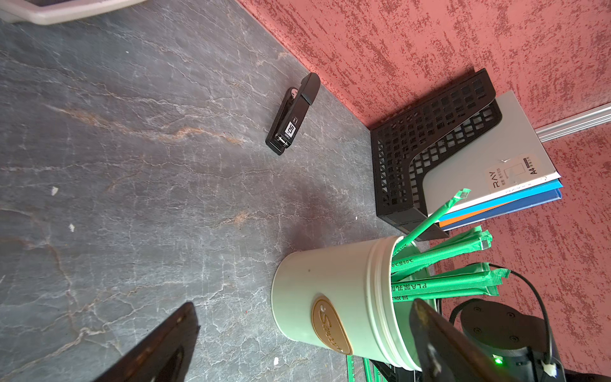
(1) Which object lies further away from the lens, the black stapler or the brown oval badge?
Solution: the black stapler
(2) how long is the black stapler actually, not in the image
Solution: ~14.6 centimeters
